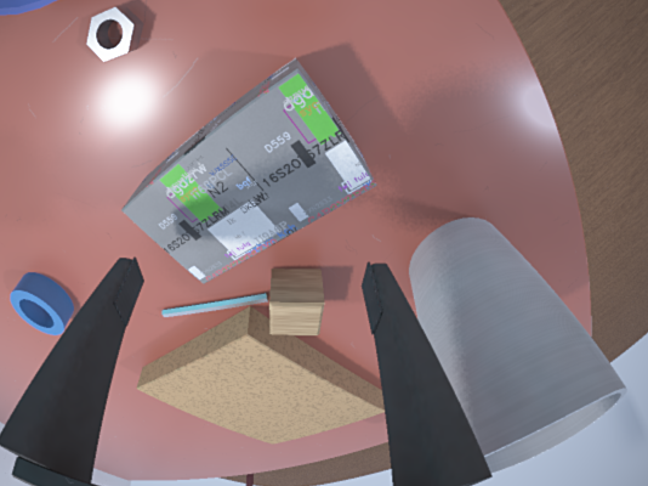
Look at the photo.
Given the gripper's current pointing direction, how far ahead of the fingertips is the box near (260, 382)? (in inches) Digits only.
1.0
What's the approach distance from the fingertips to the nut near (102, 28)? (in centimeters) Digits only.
5.0
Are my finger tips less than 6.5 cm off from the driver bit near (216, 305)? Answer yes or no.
No.
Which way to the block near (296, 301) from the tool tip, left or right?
right
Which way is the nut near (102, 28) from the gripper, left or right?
left
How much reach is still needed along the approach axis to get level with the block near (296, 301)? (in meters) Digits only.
0.026
